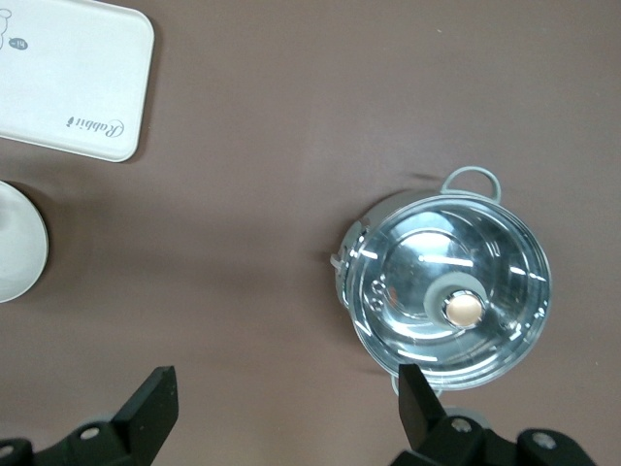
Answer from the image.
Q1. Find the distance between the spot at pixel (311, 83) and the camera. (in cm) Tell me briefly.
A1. The spot at pixel (311, 83) sits 55 cm from the camera.

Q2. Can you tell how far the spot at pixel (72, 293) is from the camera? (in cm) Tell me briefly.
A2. The spot at pixel (72, 293) is at a depth of 60 cm.

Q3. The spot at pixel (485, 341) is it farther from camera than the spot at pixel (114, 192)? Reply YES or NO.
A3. NO

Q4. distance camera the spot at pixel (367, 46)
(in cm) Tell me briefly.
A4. The z-distance from the camera to the spot at pixel (367, 46) is 54 cm.

